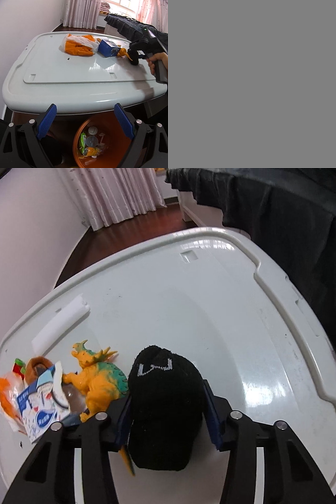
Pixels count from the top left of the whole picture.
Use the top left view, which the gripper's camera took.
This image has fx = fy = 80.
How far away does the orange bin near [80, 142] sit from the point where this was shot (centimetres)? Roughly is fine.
32

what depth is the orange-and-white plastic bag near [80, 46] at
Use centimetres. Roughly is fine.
27

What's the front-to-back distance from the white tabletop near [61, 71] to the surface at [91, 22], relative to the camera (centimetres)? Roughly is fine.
134

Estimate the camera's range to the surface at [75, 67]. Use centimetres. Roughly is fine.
23

